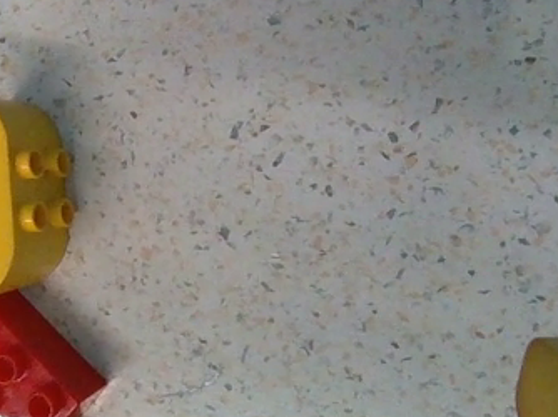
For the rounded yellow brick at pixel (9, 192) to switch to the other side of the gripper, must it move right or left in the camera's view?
right
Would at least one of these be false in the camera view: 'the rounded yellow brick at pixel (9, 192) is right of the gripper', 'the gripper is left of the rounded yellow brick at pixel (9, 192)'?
yes
